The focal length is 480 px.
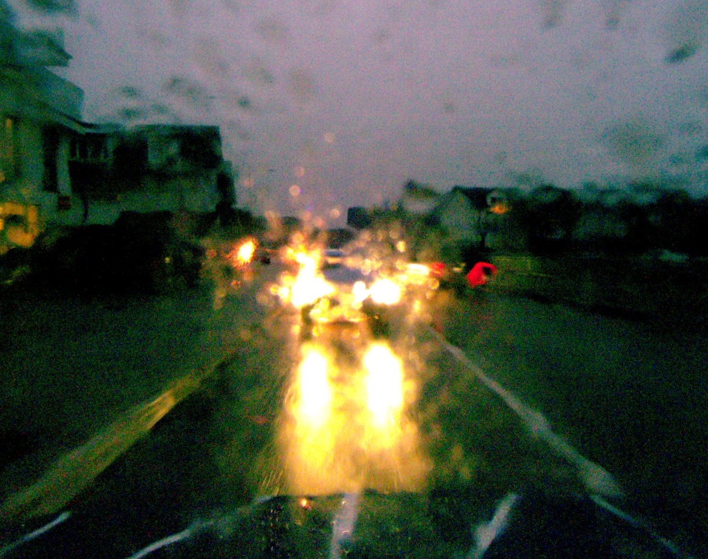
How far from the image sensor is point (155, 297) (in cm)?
1473

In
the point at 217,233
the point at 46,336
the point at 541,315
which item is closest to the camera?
the point at 46,336

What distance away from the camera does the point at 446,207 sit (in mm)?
67753

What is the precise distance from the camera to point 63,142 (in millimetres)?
19761

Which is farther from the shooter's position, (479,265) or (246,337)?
(479,265)

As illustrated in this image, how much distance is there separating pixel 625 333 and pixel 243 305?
380 inches

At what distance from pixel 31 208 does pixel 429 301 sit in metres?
15.8

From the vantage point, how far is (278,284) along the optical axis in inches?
881

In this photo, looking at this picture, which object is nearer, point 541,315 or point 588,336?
point 588,336

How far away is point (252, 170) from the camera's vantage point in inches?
1597

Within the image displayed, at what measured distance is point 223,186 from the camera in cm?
4144

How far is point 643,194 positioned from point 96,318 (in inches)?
1032

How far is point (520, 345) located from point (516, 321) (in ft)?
8.45

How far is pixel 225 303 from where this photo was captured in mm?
14310

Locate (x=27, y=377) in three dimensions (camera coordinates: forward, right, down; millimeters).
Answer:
(6030, -4076, 1214)

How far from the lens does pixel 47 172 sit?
18950 mm

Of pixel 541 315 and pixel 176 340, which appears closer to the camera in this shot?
pixel 176 340

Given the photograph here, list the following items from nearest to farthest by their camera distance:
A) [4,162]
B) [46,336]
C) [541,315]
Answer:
[46,336] → [541,315] → [4,162]

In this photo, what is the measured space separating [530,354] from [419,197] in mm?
73834

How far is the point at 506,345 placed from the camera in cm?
808

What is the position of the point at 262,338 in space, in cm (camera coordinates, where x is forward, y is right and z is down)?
(925, -175, 111)

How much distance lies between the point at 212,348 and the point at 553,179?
54.3 metres

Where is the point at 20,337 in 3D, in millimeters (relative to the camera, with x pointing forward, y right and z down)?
(8169, -5677, 972)
